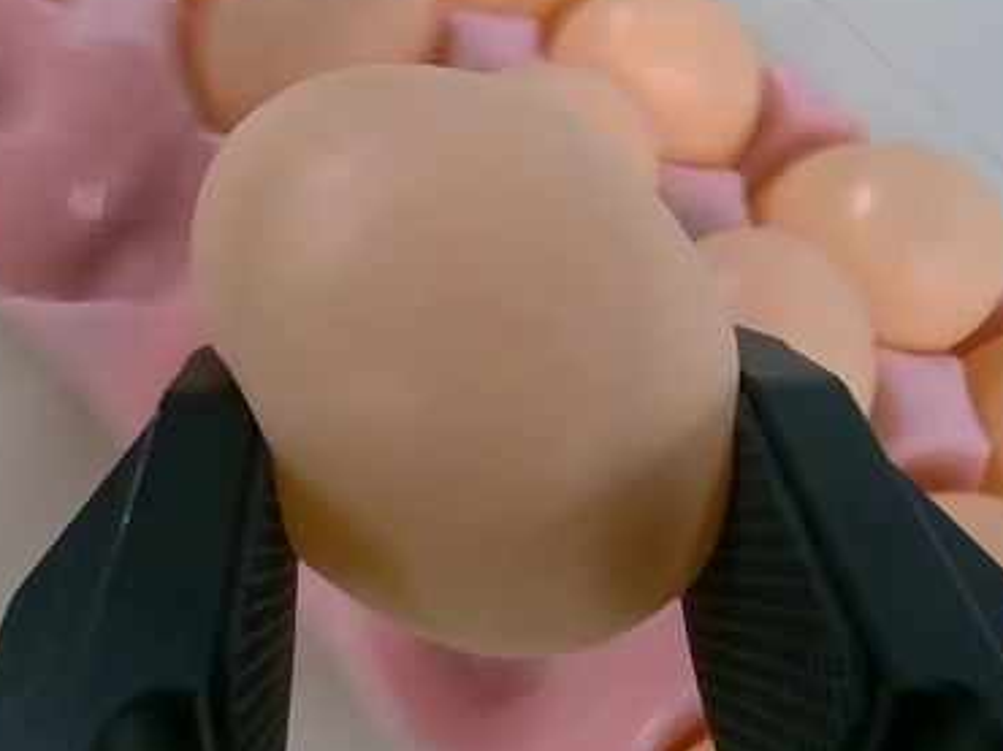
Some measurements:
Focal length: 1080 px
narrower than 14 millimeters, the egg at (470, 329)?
No.
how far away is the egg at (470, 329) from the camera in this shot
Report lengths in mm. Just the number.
71
